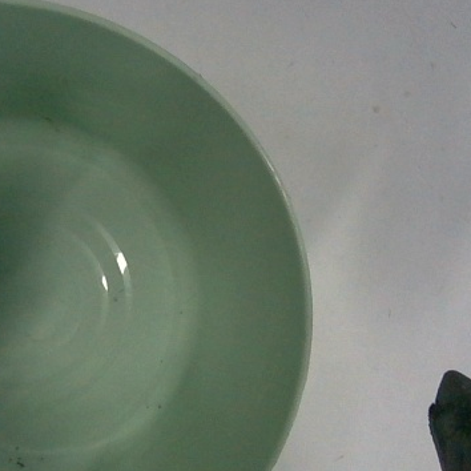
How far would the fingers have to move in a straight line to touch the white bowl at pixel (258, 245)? Not in frame
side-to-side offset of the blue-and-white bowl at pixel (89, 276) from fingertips Blue-and-white bowl not visible
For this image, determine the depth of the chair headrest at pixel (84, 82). Not in the image
